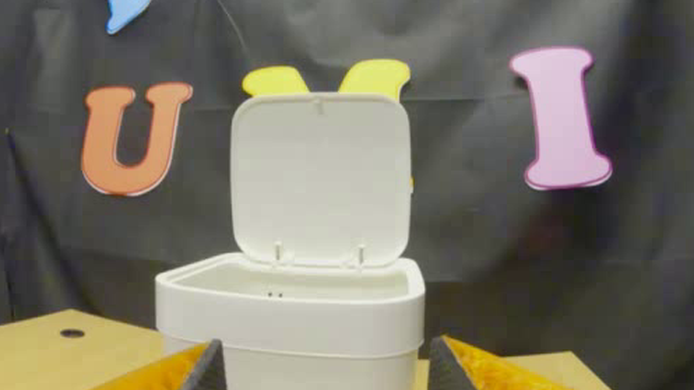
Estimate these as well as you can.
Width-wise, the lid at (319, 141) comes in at 19.1 cm.
